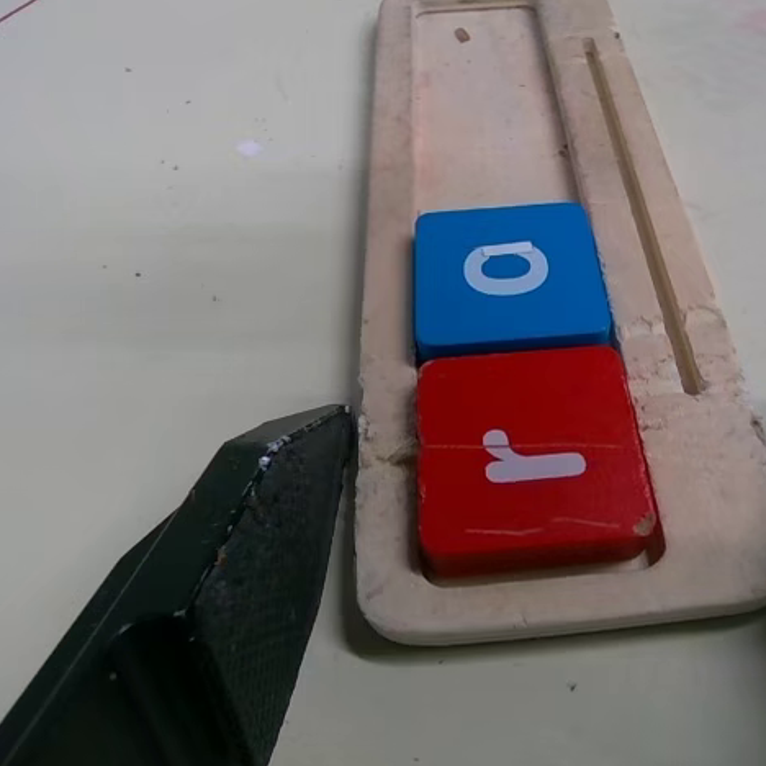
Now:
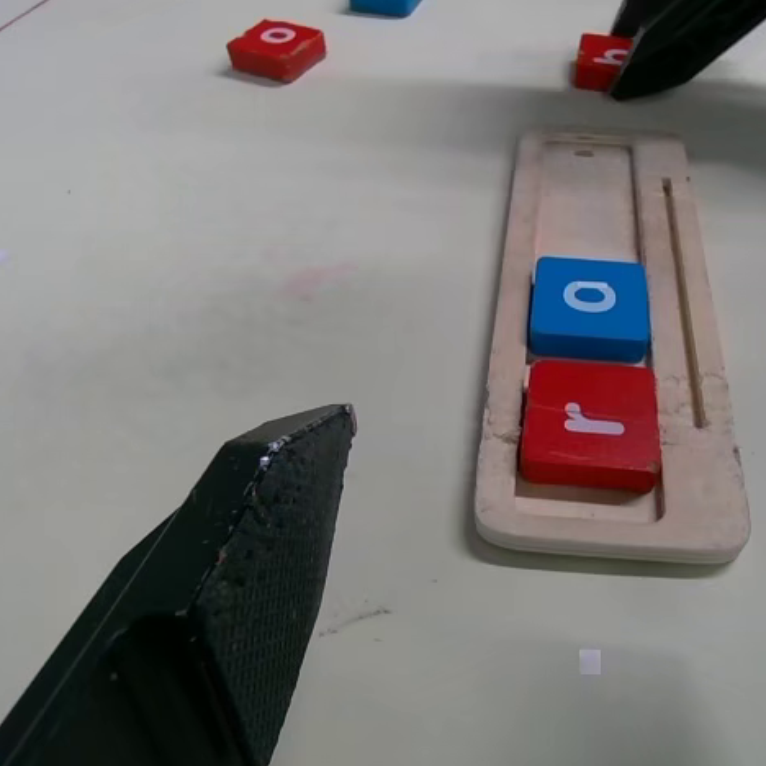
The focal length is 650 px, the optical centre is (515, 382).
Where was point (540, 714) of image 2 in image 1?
out of view
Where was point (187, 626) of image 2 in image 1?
on the gripper
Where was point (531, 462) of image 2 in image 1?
moved
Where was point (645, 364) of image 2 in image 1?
moved
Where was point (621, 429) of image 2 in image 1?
moved
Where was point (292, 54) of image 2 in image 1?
out of view
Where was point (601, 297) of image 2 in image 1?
moved
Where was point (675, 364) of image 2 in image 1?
moved
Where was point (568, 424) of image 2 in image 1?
moved
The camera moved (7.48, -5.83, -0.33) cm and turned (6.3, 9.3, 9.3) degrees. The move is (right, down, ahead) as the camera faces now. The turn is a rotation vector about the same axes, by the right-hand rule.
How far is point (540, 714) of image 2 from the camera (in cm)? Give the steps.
In image 1: out of view, so can't triangulate
Estimated depth: about 12.7 cm
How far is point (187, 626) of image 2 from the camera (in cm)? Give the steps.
In image 1: it moves with the camera, so can't triangulate
Estimated depth: about 5.7 cm
